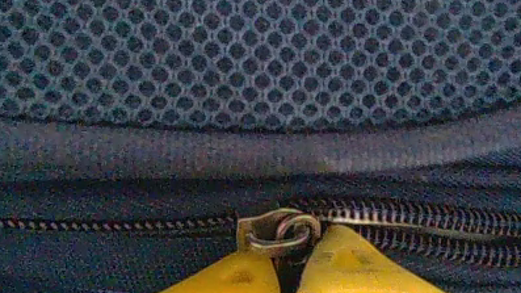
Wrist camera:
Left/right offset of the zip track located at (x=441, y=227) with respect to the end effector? For the zip track located at (x=441, y=227): 27 mm right.
